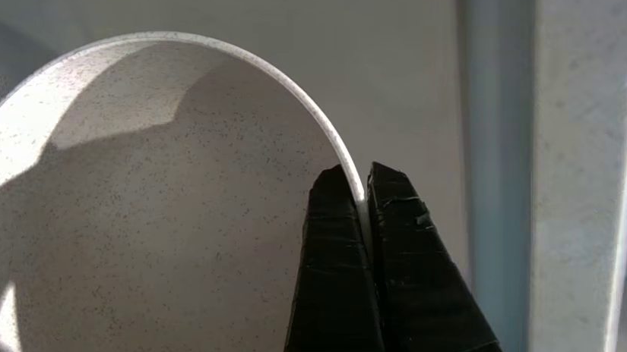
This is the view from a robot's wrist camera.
1. ok so the spot at (141, 212) and the spot at (163, 14), which one is further away from the camera in this shot
The spot at (163, 14)
2. How far into the scene is the spot at (163, 319), counting from the camera in cm?
Approximately 18.4 cm
3. For this image, determine the depth of the spot at (560, 40). Report lengths in cm.
Approximately 19.6 cm
4. How far does the camera sit from the spot at (596, 272) in cm?
Approximately 22.7 cm
5. Give an estimate of the distance between the spot at (560, 40) and the spot at (436, 177). Report lengths in cm.
Approximately 8.6 cm
6. Distance of the spot at (120, 264) from the lens in cm?
Approximately 18.6 cm
7. Looking at this photo, what's the depth of the spot at (436, 177) in cm?
Approximately 25.2 cm
